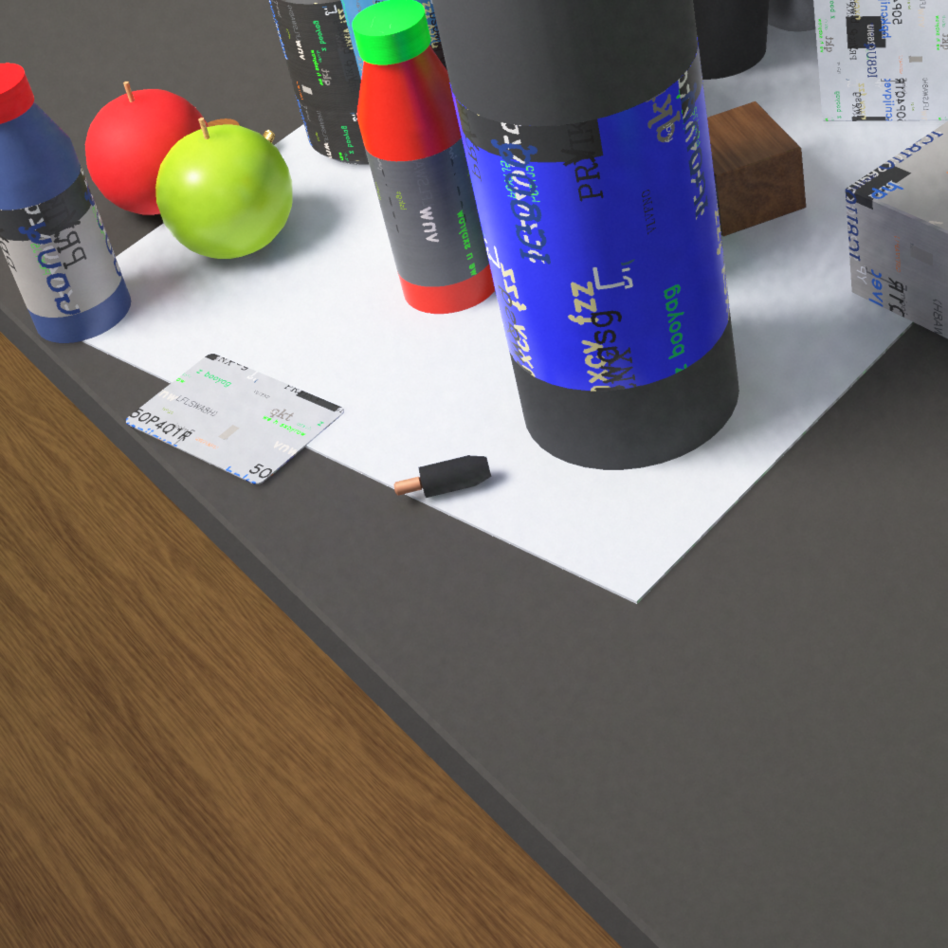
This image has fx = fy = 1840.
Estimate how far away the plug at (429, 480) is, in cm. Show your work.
True size: about 3.8 cm
Edges: (394, 489), (488, 466)
Size in pixels = sqrt((488 - 394)^2 + (489 - 466)^2) = 97 px
Distance from the camera = focal length * true size / size in pixels = 1840 * 3.8 / 97 = 72.1 cm
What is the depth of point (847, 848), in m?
0.567
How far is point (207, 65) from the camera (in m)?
1.041
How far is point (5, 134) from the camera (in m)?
0.791
